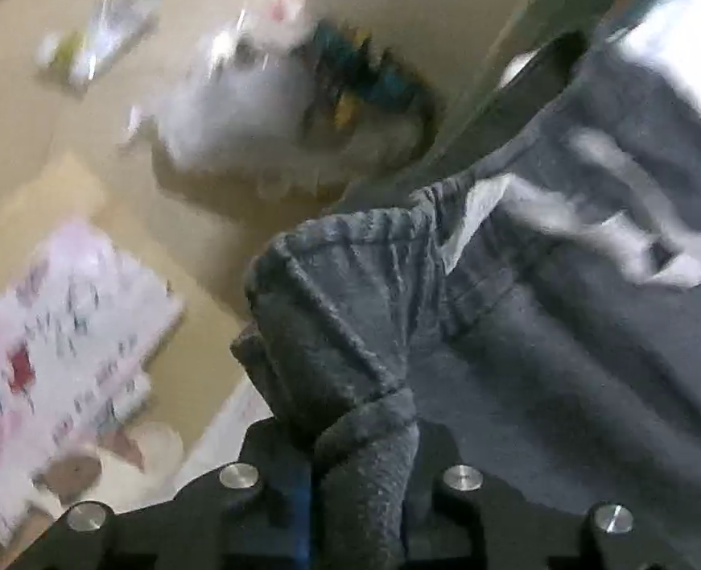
Prompt: Along the viewing direction, how far away is pixel 7,464?
Response: 35.8 cm

Prompt: What's the distance from my viewpoint to pixel 299,339?
Response: 9.8 cm

Prompt: Looking at this photo, what's the depth of pixel 463,39?
Response: 63.0 cm

Prompt: Which of these is closer to the viewer: pixel 146,91 or pixel 131,550?
Response: pixel 131,550

Prompt: Checking: how far is pixel 679,252 from my camera right now?
Response: 21.7 cm

